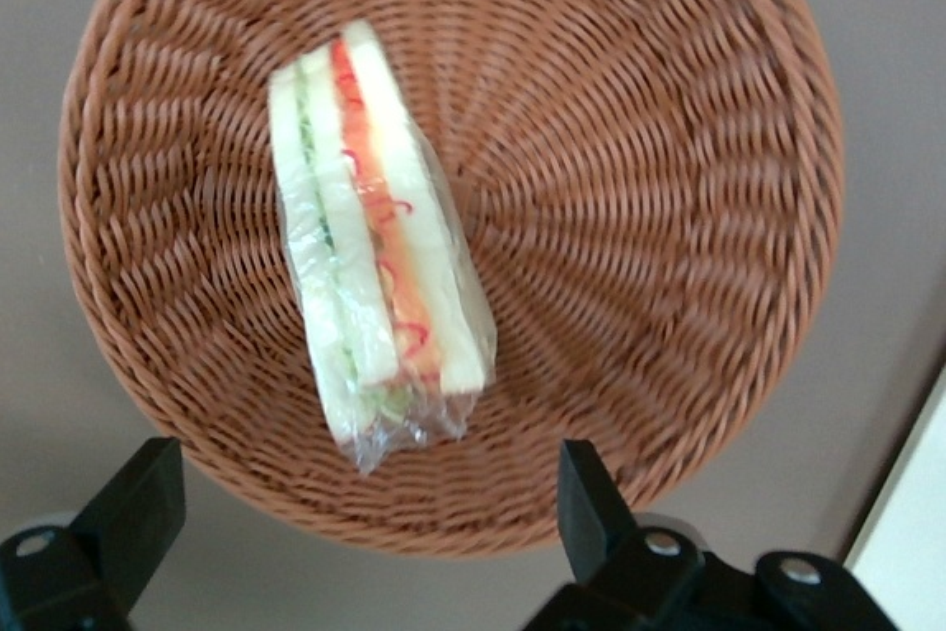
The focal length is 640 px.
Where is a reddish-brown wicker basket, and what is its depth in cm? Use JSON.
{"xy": [604, 45], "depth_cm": 26.3}
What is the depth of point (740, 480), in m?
0.323
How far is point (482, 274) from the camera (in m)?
0.288
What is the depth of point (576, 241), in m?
0.282
